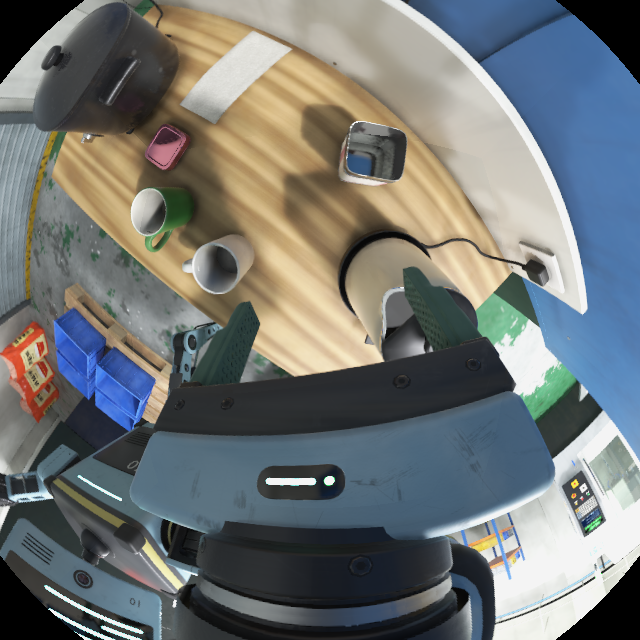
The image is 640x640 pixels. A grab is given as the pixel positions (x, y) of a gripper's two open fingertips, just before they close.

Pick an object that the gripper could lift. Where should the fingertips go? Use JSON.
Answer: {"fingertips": [[158, 184], [161, 236]]}

